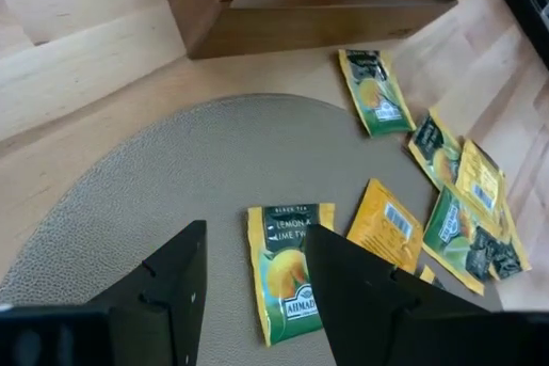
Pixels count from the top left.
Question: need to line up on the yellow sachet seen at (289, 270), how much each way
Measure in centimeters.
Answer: right: 2.5 cm, then down: 6.6 cm

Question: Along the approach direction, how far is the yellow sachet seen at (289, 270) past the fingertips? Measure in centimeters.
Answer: 7.7 cm

